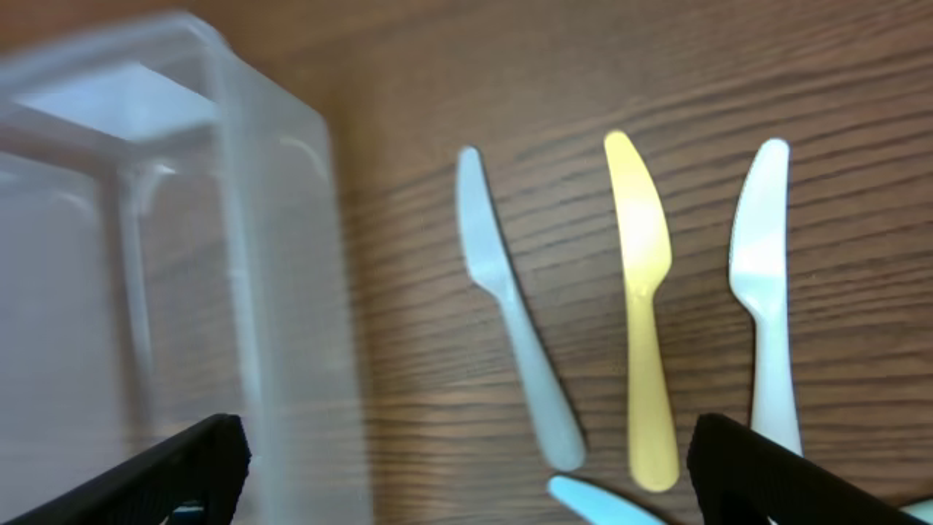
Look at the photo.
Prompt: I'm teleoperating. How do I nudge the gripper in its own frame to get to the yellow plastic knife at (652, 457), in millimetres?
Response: right by 92 mm, then down by 111 mm, then forward by 98 mm

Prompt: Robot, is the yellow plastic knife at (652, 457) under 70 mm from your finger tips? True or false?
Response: false

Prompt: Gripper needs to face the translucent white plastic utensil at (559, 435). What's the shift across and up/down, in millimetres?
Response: right by 49 mm, then down by 111 mm

